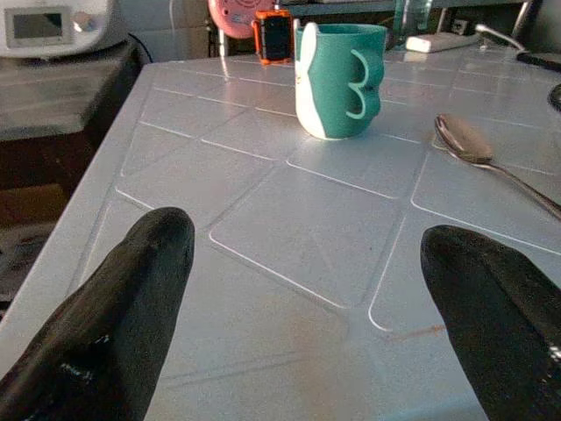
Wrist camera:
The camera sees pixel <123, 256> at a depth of 72 mm.
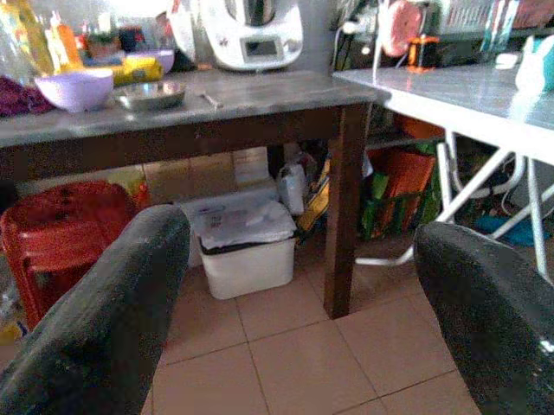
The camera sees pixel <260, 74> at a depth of 1003 mm.
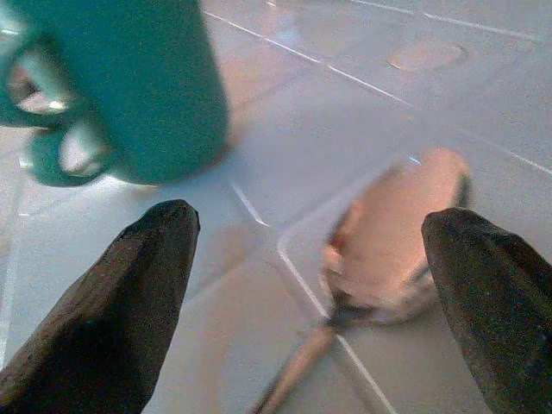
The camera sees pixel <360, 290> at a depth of 103 mm.
